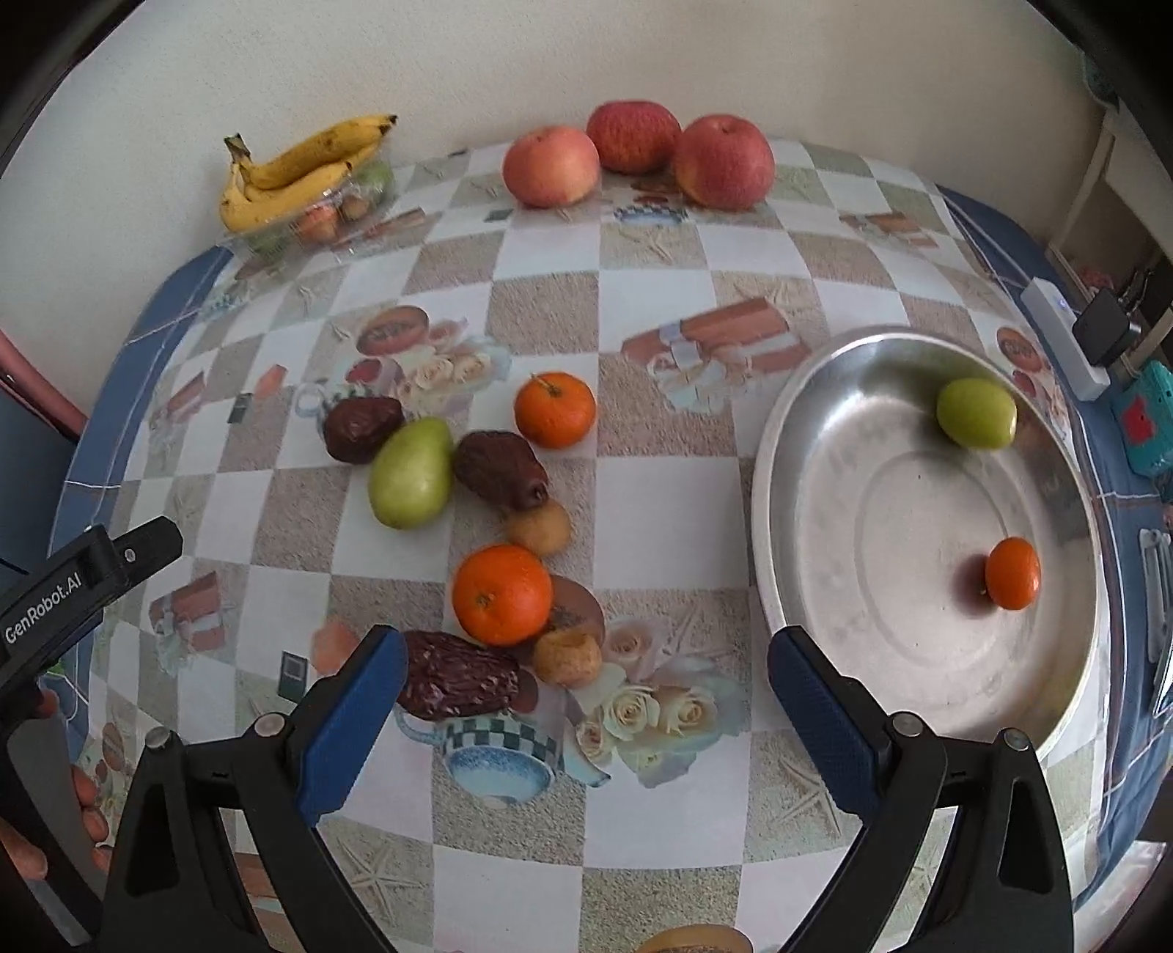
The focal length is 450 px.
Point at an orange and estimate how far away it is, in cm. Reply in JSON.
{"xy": [503, 590], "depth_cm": 15.6}
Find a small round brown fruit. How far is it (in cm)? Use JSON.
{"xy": [543, 531], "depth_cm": 17.5}
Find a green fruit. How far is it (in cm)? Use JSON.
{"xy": [409, 484], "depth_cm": 17.6}
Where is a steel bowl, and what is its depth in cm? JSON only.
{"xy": [877, 520], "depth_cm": 18.0}
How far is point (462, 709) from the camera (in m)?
0.153
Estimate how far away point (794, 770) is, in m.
0.146
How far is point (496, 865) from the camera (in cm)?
14.3
